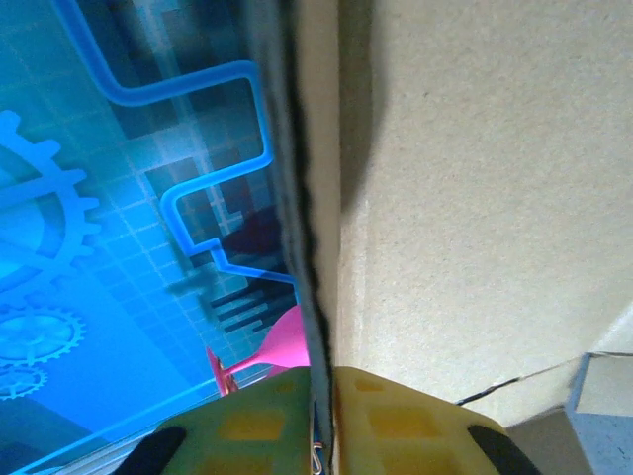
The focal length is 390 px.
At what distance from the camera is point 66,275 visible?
0.457 meters

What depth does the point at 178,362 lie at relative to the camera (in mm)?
687

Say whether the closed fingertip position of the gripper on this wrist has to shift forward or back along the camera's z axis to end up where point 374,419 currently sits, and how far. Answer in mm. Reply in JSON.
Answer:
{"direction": "back", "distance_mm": 24}

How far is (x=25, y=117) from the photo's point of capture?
0.326 metres

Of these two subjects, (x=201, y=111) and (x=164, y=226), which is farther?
(x=164, y=226)

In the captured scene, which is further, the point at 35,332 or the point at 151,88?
the point at 35,332

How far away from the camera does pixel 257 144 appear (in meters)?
0.445

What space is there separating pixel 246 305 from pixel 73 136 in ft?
1.249

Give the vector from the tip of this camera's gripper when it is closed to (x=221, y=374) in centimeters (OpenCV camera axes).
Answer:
(-11.1, 11.6, 34.3)

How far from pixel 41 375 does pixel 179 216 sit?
1.105 ft

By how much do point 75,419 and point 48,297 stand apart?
0.327 meters

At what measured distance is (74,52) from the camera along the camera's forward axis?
1.014ft

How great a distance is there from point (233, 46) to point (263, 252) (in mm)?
299

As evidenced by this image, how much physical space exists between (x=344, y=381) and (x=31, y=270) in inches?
18.94

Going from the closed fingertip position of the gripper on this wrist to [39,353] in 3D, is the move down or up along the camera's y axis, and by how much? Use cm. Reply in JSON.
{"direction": "down", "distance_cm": 11.9}

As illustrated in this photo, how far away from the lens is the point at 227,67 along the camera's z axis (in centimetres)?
37.0

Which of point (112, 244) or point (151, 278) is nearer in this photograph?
point (112, 244)

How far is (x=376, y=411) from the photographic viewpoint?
7.1 cm

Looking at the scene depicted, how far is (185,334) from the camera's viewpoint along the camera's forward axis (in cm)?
64.0

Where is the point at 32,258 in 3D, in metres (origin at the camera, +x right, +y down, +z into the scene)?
(-0.315, 0.019, 0.422)

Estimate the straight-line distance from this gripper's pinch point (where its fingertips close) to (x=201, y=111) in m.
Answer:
0.360

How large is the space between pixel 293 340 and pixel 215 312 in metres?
0.223

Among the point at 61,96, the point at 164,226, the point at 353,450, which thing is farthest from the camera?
the point at 164,226

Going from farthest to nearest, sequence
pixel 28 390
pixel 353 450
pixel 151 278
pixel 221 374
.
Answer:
1. pixel 28 390
2. pixel 151 278
3. pixel 221 374
4. pixel 353 450

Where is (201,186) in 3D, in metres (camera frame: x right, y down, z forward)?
(-0.137, -0.064, 0.453)

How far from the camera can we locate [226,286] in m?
0.601

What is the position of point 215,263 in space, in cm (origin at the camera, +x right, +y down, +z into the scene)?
(-14.7, 3.2, 55.4)
